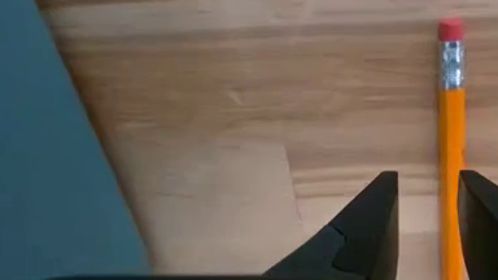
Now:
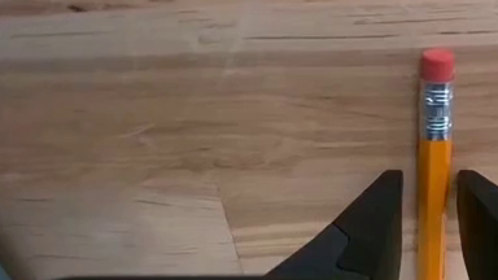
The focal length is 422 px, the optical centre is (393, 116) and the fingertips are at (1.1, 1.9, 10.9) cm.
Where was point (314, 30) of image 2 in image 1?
[360, 6]
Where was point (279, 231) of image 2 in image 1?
[329, 173]
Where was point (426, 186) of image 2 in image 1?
[445, 132]
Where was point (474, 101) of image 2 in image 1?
[481, 62]
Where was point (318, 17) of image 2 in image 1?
out of view
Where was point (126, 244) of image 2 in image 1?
[210, 184]
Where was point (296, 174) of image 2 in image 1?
[345, 123]
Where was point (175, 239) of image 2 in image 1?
[247, 180]
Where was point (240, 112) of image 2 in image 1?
[304, 72]
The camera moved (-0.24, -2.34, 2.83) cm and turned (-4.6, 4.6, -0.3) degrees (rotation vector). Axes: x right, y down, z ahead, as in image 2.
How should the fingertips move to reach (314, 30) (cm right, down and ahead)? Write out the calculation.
Same point in image 1: (360, 6)
Lens distortion: small
Corrected for the turn = (360, 6) rotated by (4.6, -4.6, 0.3) degrees = (325, -33)
Parallax in y = -33 − 30 = -63 px
Pixels from centre = -33 − 116 = -149 px
Depth = (focal length × move down − pixels from centre × move ahead) ÷ parallax = (422 × (-2.34) − (-149) × 2.83) ÷ (-63) = (-987.48 − (-421.67)) ÷ (-63) = -565.81 ÷ (-63) = 9.0 cm
Right of the camera = (x − centre x) × depth ÷ focal length = (314 − 393) × 9.0 ÷ 422 = -1.7 cm
Down from the camera = (y − centre y) × depth ÷ focal length = (30 − 116) × 9.0 ÷ 422 = -1.8 cm
From the fingertips = (right, down, depth) − fingertips = (-1.7, -1.8, 9.0) − (1.1, 1.9, 10.9) = (-2.8, -3.7, -1.9) cm
Between the fingers? no
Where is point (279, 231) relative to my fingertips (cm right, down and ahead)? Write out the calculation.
Same point in image 1: (329, 173)
Lens distortion: small
Corrected for the turn = (329, 173) rotated by (4.6, -4.6, 0.3) degrees = (294, 139)
Parallax in y = 139 − 231 = -92 px
Pixels from centre = 139 − 116 = 23 px
Depth = (focal length × move down − pixels from centre × move ahead) ÷ parallax = (422 × (-2.34) − 23 × 2.83) ÷ (-92) = (-987.48 − 65.09) ÷ (-92) = -1052.57 ÷ (-92) = 11.4 cm
Right of the camera = (x − centre x) × depth ÷ focal length = (279 − 393) × 11.4 ÷ 422 = -3.1 cm
Down from the camera = (y − centre y) × depth ÷ focal length = (231 − 116) × 11.4 ÷ 422 = 3.1 cm
From the fingertips = (right, down, depth) − fingertips = (-3.1, 3.1, 11.4) − (1.1, 1.9, 10.9) = (-4.2, 1.2, 0.5) cm
Between the fingers? maybe
